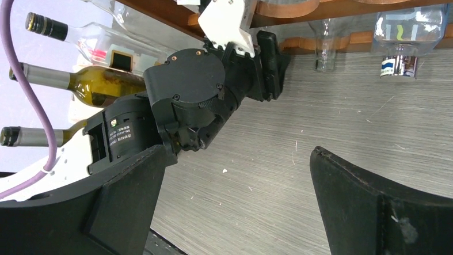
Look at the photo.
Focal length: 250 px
Does moving the whisky bottle at 109,49 to the image centre require decreasing its x-coordinate? Return JSON.
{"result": "no"}
Does a rightward nudge carry the blue bottle at 411,27 away from the centre or toward the centre of the image? Return JSON.
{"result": "away from the centre"}
Which half of the photo, left or right, would you crop off to keep the whisky bottle at 109,49? Return JSON.
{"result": "right"}
Would rotating the camera to the right push the blue bottle at 411,27 further from the centre of view? Return JSON.
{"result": "no"}
Would the blue bottle at 411,27 need a longer hook than the whisky bottle at 109,49 to pull it in to the camera? Return JSON.
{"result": "no"}
